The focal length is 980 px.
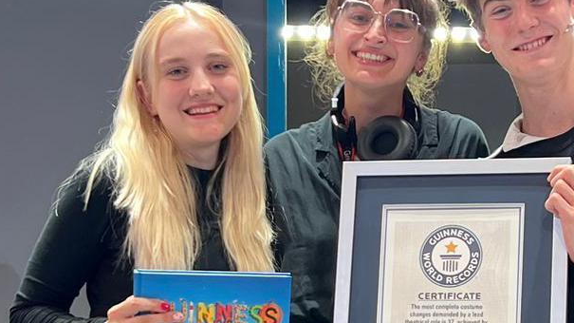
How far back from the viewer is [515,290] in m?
1.69

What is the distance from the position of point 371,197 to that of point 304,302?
1.00ft

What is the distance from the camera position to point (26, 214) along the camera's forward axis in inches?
133

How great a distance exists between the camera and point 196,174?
205cm

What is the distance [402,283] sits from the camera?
1.76 meters

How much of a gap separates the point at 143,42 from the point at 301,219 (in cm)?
49

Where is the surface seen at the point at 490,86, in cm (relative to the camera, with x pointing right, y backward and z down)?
(69, -330, -25)

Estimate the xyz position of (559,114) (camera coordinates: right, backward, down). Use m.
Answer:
(0.54, -1.93, -0.09)

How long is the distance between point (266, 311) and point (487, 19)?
0.75m

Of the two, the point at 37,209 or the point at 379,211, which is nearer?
the point at 379,211

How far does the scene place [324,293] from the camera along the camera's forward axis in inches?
79.1

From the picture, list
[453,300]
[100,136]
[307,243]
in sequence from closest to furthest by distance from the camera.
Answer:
[453,300]
[307,243]
[100,136]

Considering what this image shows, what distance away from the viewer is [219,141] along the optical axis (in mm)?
2090

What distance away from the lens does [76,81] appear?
3364 millimetres

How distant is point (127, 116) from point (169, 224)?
0.28m

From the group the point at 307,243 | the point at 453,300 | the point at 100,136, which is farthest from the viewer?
the point at 100,136

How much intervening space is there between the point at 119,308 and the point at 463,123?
0.93 meters

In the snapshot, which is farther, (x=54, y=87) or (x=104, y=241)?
(x=54, y=87)

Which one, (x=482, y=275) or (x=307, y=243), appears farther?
(x=307, y=243)

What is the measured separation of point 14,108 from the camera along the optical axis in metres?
3.38

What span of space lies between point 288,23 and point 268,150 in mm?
1253

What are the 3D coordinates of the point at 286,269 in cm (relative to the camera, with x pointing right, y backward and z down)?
(0, -203, 22)

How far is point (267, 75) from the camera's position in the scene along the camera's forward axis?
333 cm
